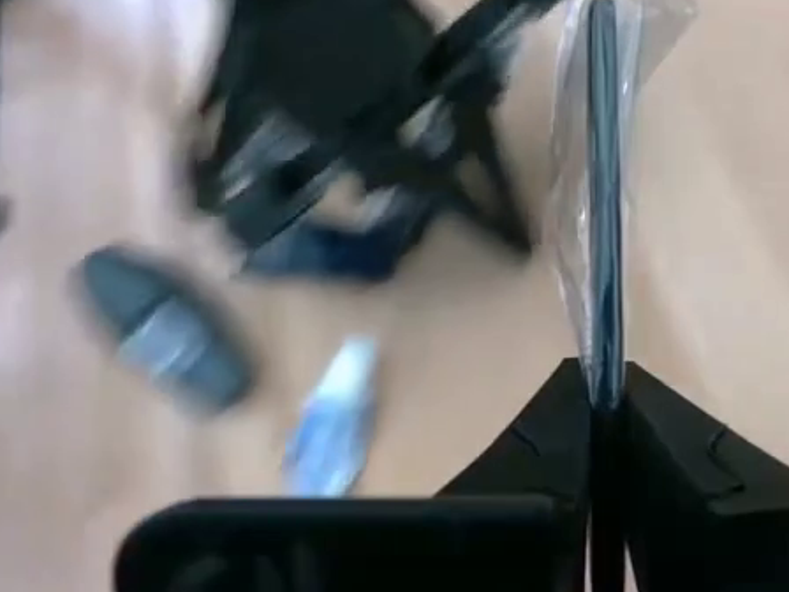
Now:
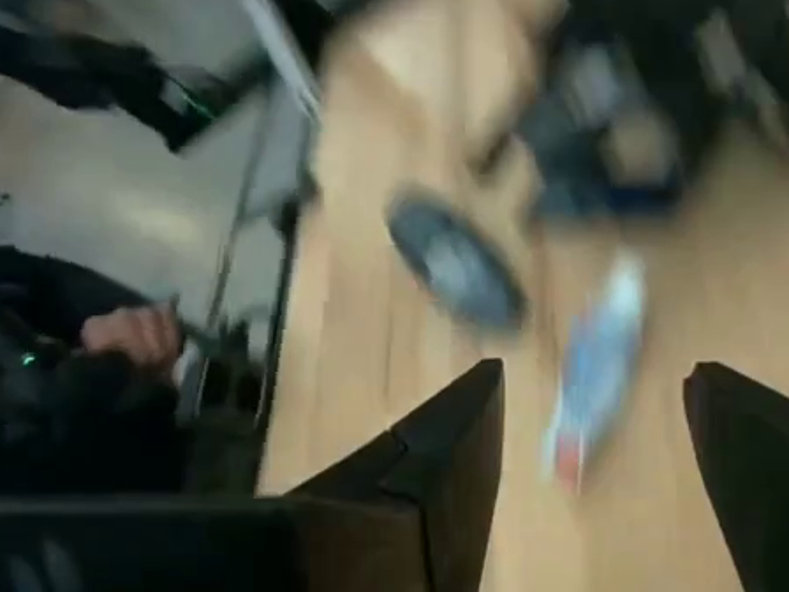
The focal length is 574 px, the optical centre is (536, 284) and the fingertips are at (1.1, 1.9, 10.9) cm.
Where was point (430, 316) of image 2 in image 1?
[153, 409]
